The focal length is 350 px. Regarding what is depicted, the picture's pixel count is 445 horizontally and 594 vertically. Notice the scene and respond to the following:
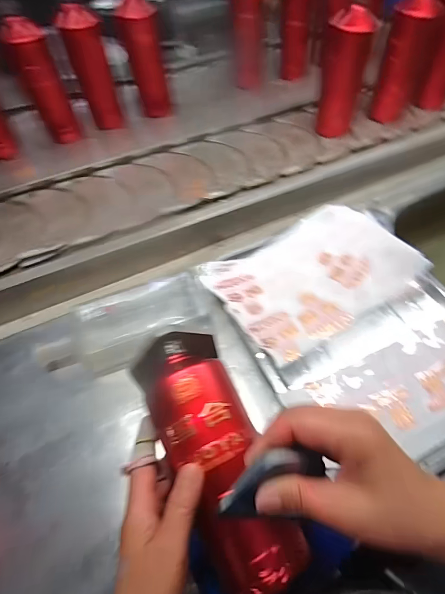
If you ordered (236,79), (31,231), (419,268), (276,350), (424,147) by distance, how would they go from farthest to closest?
1. (236,79)
2. (424,147)
3. (31,231)
4. (419,268)
5. (276,350)

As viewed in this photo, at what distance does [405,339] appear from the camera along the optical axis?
1.455 feet

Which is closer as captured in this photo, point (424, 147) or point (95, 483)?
point (95, 483)

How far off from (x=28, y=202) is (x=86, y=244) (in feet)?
0.577

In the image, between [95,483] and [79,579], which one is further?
[95,483]

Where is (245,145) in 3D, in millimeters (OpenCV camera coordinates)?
(47, -299, 697)

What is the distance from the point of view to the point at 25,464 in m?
0.400

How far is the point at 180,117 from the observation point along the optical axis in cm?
76.3

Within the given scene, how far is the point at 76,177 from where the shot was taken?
2.224 feet

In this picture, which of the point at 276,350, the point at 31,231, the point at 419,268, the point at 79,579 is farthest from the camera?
the point at 31,231

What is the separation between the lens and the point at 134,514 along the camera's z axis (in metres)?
0.258

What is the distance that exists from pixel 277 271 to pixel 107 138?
0.478 meters

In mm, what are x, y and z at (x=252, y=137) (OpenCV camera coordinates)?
(63, -318, 708)

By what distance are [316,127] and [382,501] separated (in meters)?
0.691

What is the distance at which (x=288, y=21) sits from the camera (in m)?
0.762

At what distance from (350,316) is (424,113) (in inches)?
20.38

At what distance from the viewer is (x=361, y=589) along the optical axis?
34.2cm

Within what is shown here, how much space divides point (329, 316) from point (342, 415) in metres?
0.283

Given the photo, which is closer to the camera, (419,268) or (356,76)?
(419,268)

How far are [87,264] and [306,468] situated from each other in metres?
0.449

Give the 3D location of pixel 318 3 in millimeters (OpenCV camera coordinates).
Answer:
(202, -611, 743)

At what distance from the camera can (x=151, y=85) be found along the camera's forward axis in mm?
726

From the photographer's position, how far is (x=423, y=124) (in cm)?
69.4
